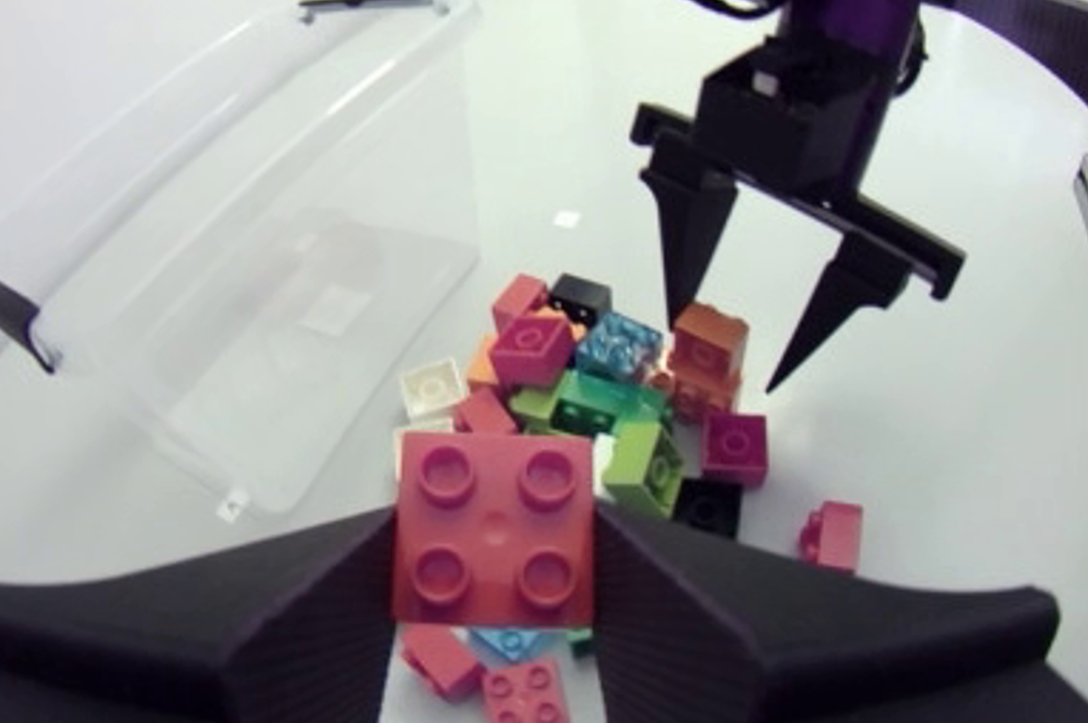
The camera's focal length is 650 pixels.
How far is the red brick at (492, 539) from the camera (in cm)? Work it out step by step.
Actual span ~ 3.1 cm
Edge pixels: (492, 431), (492, 627)
Apparent span = 627 - 431 = 196 px
Depth = focal length * actual span / apparent span = 650 * 3.1 / 196 = 10.3 cm
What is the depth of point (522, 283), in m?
0.374
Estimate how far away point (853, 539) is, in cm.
23.7
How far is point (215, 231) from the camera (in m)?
0.215
